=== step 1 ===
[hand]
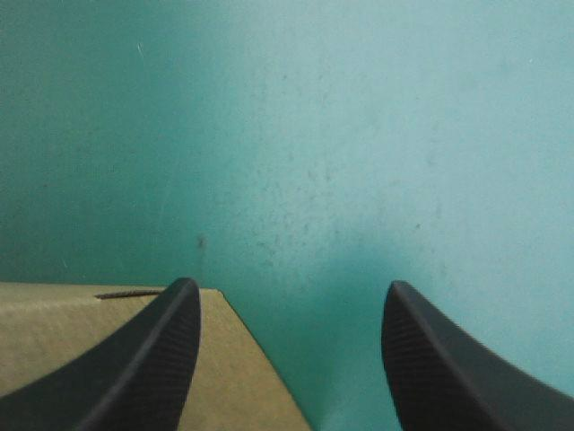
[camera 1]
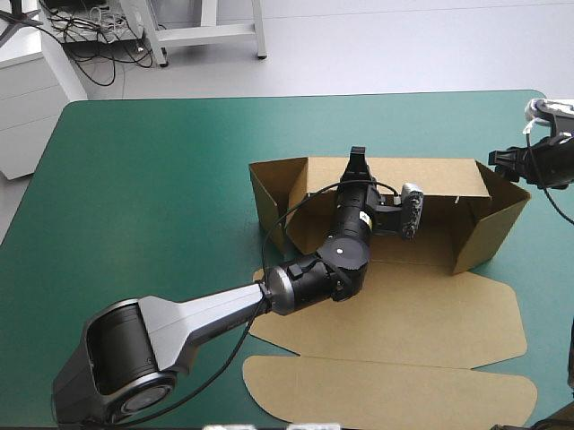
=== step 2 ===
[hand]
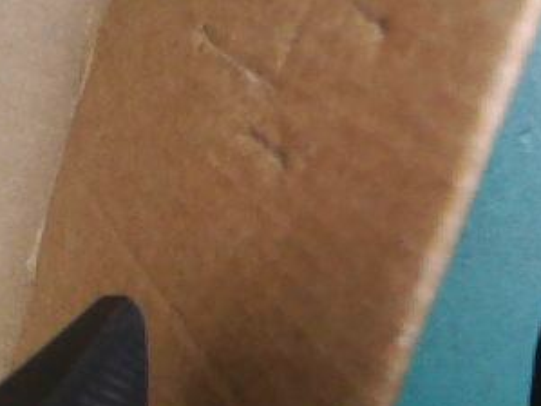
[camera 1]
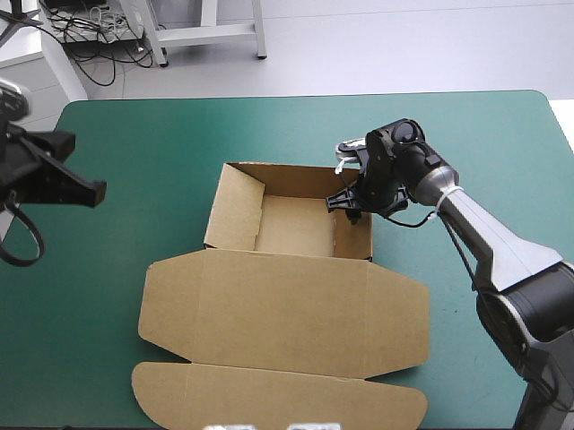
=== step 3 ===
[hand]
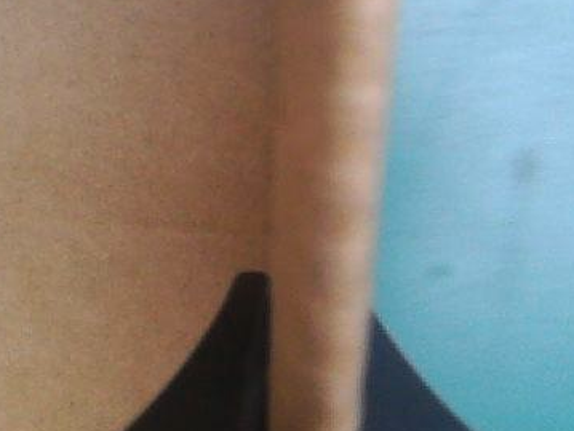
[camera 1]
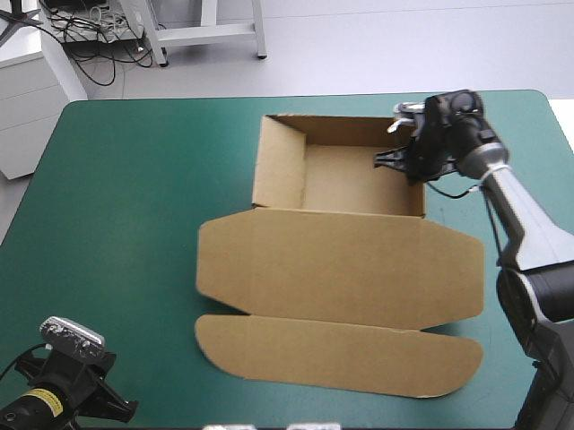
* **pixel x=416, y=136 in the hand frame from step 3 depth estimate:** 22.6 centimetres.
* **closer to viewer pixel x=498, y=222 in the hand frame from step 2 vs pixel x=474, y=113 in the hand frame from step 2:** Pixel x=474, y=113 in the hand frame from step 2.
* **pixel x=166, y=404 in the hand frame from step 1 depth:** 9.5 centimetres.
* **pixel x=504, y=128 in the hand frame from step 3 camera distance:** 22.6 centimetres.
